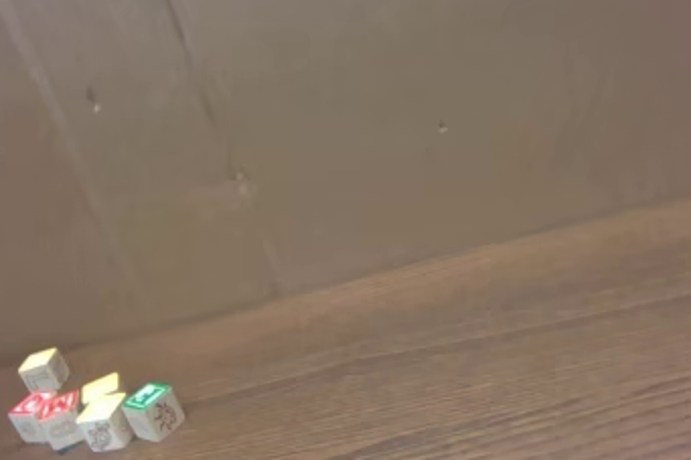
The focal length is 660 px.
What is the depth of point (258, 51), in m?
0.567
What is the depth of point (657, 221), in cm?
57.2
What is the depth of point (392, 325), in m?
0.547
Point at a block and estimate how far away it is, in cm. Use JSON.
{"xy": [155, 416], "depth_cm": 48.2}
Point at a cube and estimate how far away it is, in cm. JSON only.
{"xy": [43, 369], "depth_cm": 60.6}
